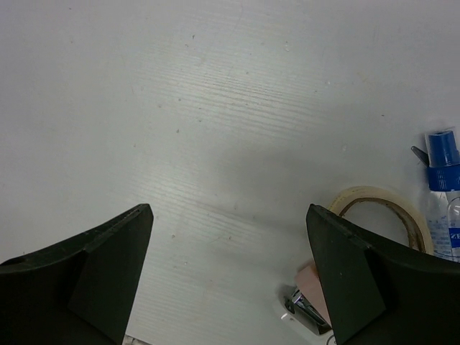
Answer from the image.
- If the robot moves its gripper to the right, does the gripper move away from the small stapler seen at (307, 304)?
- No.
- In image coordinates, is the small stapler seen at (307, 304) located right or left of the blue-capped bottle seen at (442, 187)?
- Left.
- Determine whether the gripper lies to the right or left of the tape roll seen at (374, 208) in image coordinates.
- Left.
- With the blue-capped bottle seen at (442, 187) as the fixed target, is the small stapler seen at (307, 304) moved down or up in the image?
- Up.
